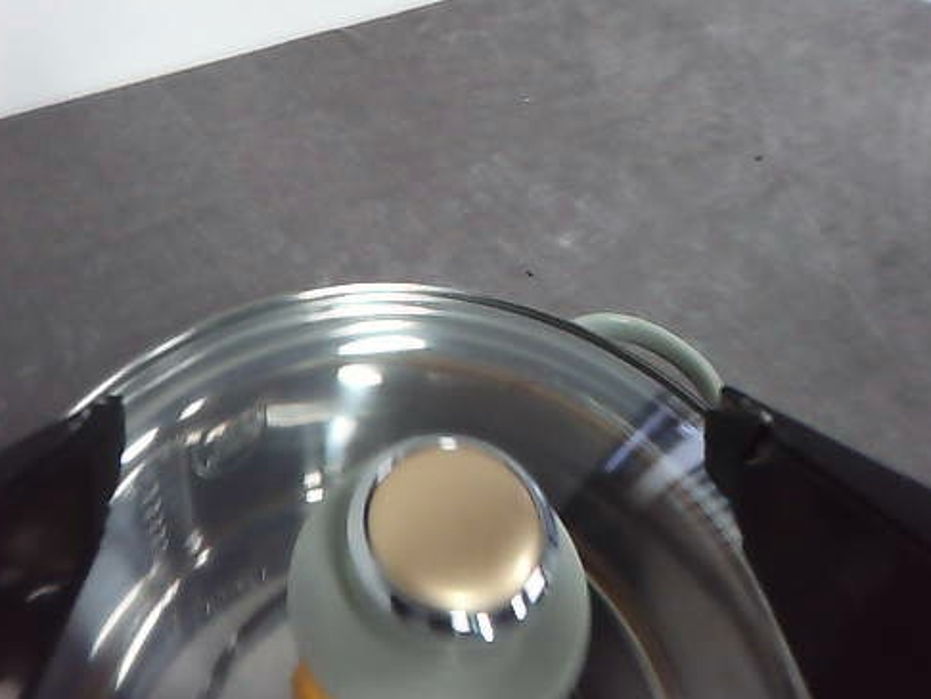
Prompt: How far is the lid at (259, 410) from my fingertips? Answer in millimetres.
Response: 176

